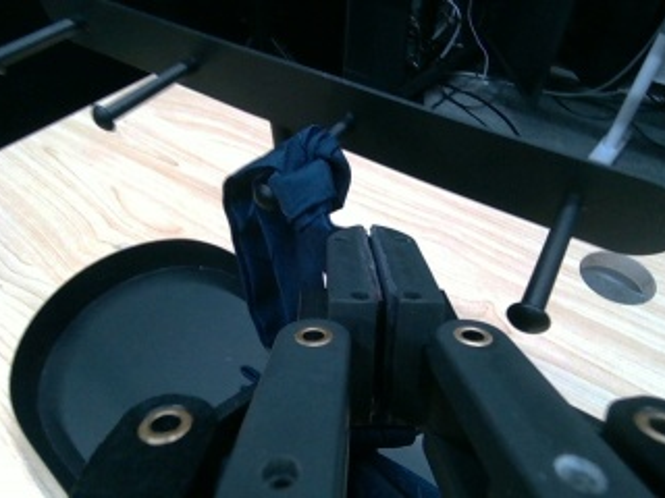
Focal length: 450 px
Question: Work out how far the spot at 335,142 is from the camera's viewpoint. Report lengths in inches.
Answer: 4.3 inches

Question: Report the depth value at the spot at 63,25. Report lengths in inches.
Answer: 7.1 inches

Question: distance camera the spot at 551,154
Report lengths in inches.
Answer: 4.3 inches

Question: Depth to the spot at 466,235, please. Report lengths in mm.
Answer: 356 millimeters

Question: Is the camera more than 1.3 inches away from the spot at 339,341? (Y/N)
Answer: Y

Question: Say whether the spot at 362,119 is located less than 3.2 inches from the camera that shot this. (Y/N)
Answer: N

